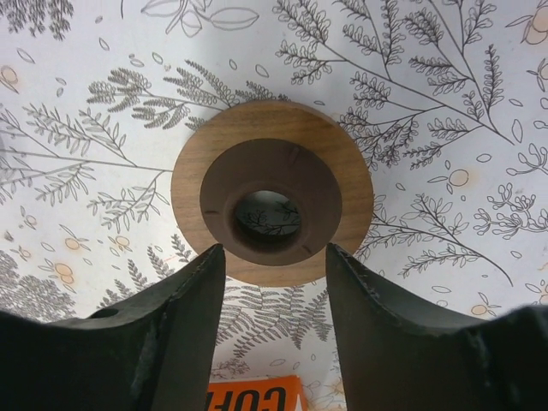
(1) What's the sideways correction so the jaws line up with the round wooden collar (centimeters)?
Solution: right 0.7
